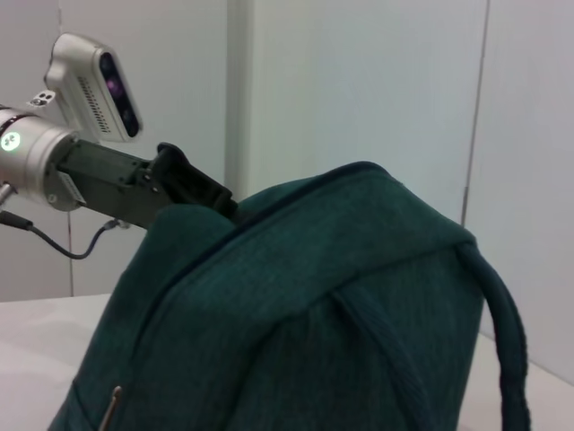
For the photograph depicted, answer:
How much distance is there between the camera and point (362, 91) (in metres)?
0.705

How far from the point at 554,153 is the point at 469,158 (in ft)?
0.320

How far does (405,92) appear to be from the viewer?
2.047ft

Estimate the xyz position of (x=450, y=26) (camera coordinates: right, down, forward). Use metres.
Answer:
(0.159, -0.192, 0.552)

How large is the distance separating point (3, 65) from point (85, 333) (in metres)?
0.775

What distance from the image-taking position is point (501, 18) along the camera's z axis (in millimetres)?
492

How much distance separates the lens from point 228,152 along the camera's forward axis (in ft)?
4.036

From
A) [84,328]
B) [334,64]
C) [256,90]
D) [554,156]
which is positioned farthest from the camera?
[256,90]

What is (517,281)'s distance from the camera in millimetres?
497

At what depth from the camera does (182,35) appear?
44.84 inches

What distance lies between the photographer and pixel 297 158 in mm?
902

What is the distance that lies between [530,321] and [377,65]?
0.352 metres

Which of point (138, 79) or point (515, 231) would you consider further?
point (138, 79)

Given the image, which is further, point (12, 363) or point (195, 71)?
point (195, 71)

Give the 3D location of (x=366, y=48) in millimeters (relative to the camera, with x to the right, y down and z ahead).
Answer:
(93, -214, 691)

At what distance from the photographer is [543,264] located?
1.540ft

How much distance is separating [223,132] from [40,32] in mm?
409

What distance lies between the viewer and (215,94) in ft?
3.881

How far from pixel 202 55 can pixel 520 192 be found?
2.758ft

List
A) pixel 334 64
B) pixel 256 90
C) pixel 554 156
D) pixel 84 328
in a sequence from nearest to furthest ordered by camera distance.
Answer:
pixel 554 156, pixel 84 328, pixel 334 64, pixel 256 90

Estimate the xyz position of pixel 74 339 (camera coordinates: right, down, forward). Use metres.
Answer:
(-0.216, 0.121, 0.543)

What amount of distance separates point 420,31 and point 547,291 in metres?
0.304
